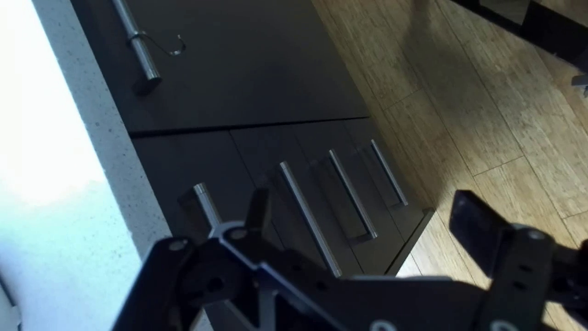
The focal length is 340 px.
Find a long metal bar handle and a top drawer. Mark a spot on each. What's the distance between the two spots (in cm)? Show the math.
Long metal bar handle: at (352, 192), depth ≈ 60.3 cm
Top drawer: at (258, 72), depth ≈ 58.9 cm
Gap in the image plane ≈ 26.8 cm
Depth gap = 60.3 − 58.9 = 1.4 cm
Distance = √(gap in the image plane² + depth gap²) = √(26.8² + 1.4²) = 26.8 cm
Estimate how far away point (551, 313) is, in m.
0.951
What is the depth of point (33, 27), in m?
0.301
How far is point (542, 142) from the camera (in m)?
0.901
